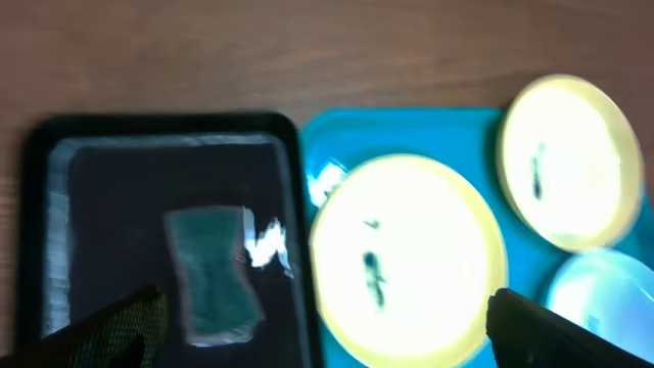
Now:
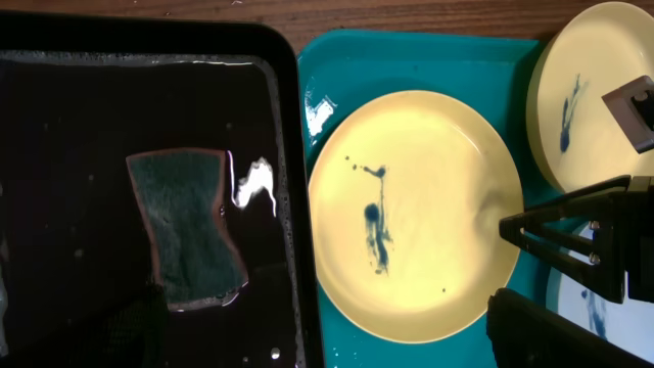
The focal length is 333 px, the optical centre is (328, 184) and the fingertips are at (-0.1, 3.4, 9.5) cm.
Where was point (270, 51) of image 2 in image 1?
[280, 130]
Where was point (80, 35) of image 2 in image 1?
[142, 126]
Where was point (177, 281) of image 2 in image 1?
[204, 316]
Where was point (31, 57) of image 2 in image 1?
[105, 144]
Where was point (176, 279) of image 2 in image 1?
[203, 314]
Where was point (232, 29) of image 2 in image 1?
[252, 116]
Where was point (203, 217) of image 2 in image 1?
[226, 262]
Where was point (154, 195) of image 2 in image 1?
[188, 243]
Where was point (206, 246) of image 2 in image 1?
[228, 286]
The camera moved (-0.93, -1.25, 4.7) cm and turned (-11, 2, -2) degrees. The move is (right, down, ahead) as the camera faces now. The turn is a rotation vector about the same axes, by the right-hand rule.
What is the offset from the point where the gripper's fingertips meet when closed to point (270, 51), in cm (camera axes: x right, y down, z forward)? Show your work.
Same point in image 1: (280, 130)
Lens distortion: small
With the camera's turn undone = (280, 130) rotated by (11, -2, 2) degrees = (268, 59)
Parallax in y = 59 - 51 = 8 px, too small to triangulate
Depth by eye ≈ 21.0 cm
Right of the camera = (x - centre x) × depth / focal length = (270 - 328) × 21.0 / 333 = -3.7 cm
Down from the camera = (y - centre y) × depth / focal length = (51 - 184) × 21.0 / 333 = -8.4 cm
From the fingertips = (right, down, depth) - fingertips = (-3.7, -8.4, 21.0) - (-0.1, 3.4, 9.5) = (-3.6, -11.8, 11.5) cm
Between the fingers? no
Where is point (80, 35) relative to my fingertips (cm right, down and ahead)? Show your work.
Same point in image 1: (142, 126)
Lens distortion: small
With the camera's turn undone = (142, 126) rotated by (11, -2, 2) degrees = (119, 48)
Parallax in x = 119 - 80 = 39 px
Pixels from centre = 119 - 328 = -209 px
Depth = (focal length × move right - pixels from centre × move ahead) / parallax = (333 × (-0.93) - (-209) × 4.7) / 39 = (-309.69 - (-982.3)) / 39 = 672.61 / 39 = 17.2 cm
Right of the camera ≈ -13.0 cm
Down from the camera ≈ -7.8 cm
From the fingertips = (right, down, depth) - fingertips = (-13.0, -7.8, 17.2) - (-0.1, 3.4, 9.5) = (-12.9, -11.2, 7.7) cm
Between the fingers? no
